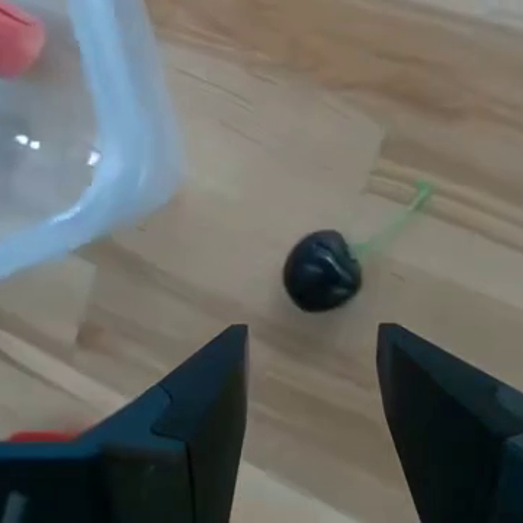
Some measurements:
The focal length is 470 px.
If I want the fingers aimed exactly at the dark cherry at pixel column 323, row 272, how do I shift them without going forward? In millimetres, please. Answer: right 6 and up 1
What is the forward (approach-axis) distance from the jaw tips to the dark cherry at pixel column 323, row 272? In millimetres, please. Answer: 41
